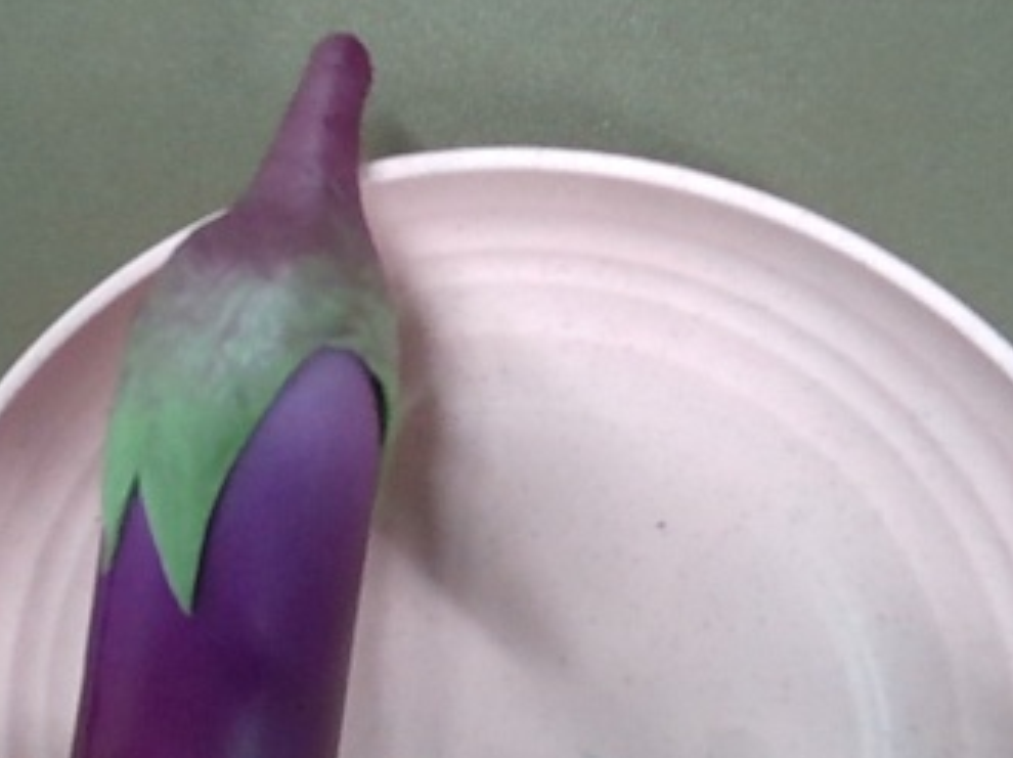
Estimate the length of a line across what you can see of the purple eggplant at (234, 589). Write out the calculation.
Real span ≈ 3.2 cm
Opposite edges: (104, 568), (355, 609)
Span in pixels = √((355 - 104)² + (609 - 568)²) = 254 px
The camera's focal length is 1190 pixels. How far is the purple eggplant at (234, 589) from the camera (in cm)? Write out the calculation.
Distance from the camera = focal length · real span / span in pixels = 1190 · 3.2 / 254 = 15.0 cm
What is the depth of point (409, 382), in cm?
18.7
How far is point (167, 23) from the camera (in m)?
0.19
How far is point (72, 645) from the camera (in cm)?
19.4
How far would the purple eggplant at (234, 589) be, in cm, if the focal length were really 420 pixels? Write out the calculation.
Distance from the camera = focal length · real span / span in pixels = 420 · 3.2 / 254 = 5.3 cm
